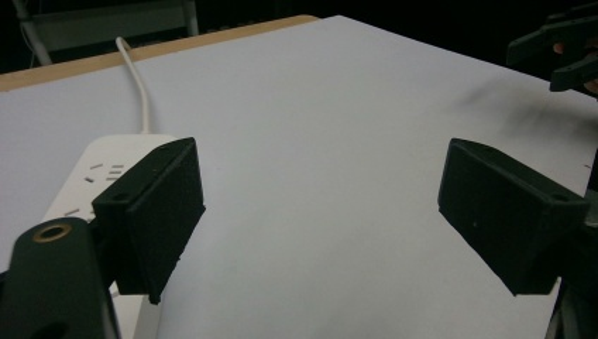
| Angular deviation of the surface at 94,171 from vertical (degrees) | 89° |
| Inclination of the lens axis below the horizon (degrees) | 40° |
